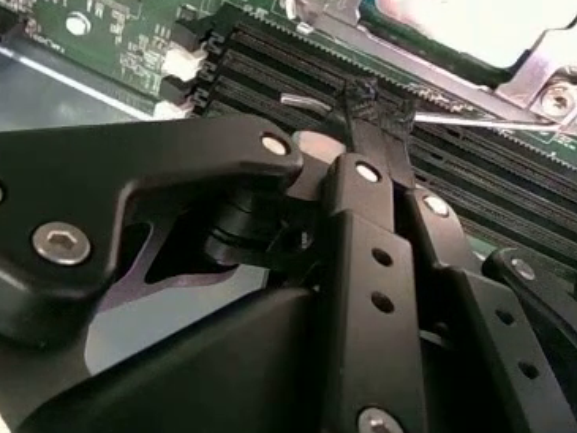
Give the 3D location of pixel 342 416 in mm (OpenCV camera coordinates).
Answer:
(5, 20, 64)

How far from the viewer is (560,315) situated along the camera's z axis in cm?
10.8

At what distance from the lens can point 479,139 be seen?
0.580 ft

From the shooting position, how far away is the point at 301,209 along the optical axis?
0.11 m

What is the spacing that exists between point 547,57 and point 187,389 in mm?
122

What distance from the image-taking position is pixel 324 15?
160 millimetres

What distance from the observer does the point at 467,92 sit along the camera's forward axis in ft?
0.55

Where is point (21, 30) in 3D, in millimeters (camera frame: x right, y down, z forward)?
(-87, -61, 204)

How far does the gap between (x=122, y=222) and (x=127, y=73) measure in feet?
0.45

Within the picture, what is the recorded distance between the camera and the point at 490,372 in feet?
0.27

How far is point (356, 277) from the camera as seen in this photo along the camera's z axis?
0.280 ft

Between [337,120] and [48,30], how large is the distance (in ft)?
0.36

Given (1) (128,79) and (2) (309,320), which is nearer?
(2) (309,320)

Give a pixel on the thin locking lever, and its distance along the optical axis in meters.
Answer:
(473, 120), 0.172 meters

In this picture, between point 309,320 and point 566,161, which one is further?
point 566,161

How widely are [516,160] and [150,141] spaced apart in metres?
0.12

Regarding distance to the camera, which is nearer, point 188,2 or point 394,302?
point 394,302

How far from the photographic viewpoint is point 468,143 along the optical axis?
0.586 feet
